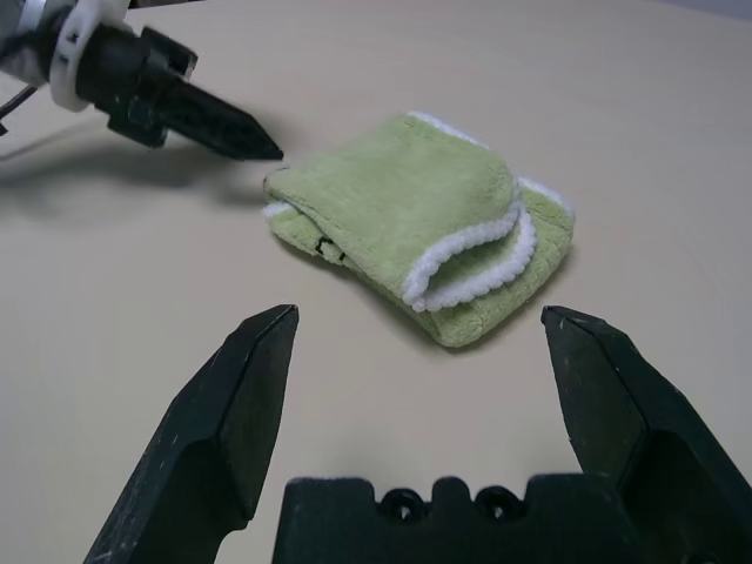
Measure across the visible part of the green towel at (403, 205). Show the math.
True span ≈ 15.1 cm
Endpoints: (324, 154), (533, 291)
Span in pixels = √((533 − 324)² + (291 − 154)²) = 250 px
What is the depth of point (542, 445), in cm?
19.4
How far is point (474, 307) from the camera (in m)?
0.228
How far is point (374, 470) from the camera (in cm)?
18.0
